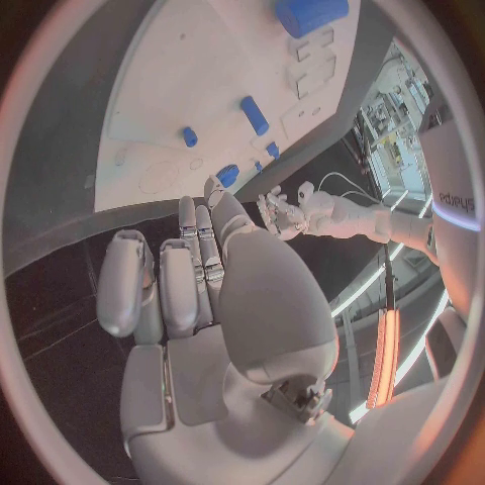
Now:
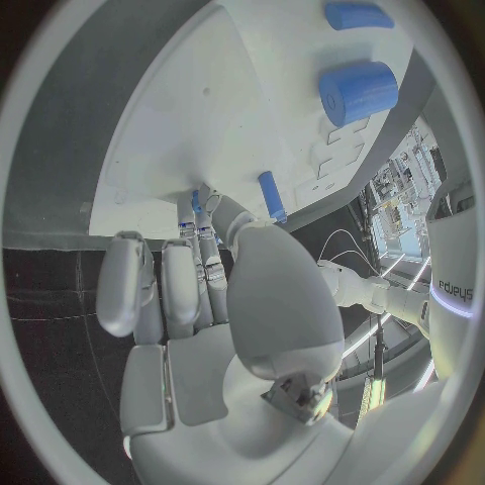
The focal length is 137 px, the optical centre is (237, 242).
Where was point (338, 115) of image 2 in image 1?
[295, 28]
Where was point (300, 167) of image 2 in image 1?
[280, 91]
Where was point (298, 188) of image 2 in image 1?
[284, 116]
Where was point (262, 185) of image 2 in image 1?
[246, 112]
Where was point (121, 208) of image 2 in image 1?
[122, 170]
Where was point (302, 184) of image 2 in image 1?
[287, 111]
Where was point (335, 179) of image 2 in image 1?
[320, 103]
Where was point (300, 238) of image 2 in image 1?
[299, 180]
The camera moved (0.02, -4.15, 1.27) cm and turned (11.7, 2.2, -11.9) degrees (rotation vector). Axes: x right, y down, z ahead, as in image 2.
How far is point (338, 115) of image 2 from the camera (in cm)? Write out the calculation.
Match in image 1: (295, 28)
Lens distortion: too large to triangulate
Depth by eye ≈ 6.5 cm
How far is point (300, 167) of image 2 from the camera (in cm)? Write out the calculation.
Match in image 1: (280, 91)
Lens distortion: too large to triangulate
Depth by eye ≈ 16.4 cm
